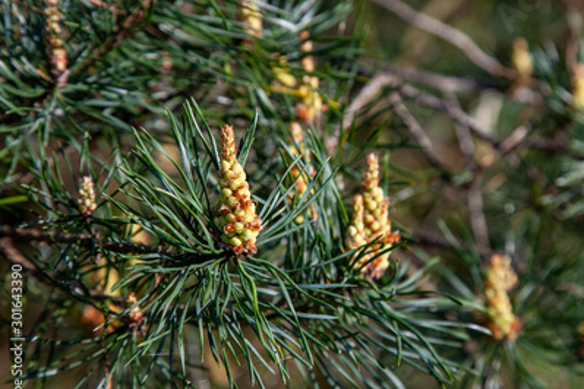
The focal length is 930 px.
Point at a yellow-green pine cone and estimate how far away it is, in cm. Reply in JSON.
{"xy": [236, 201], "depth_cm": 26.2}
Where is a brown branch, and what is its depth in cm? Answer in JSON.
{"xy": [397, 10], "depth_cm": 47.1}
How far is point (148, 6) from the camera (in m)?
0.311
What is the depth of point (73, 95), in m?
0.313
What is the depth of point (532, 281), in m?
0.370
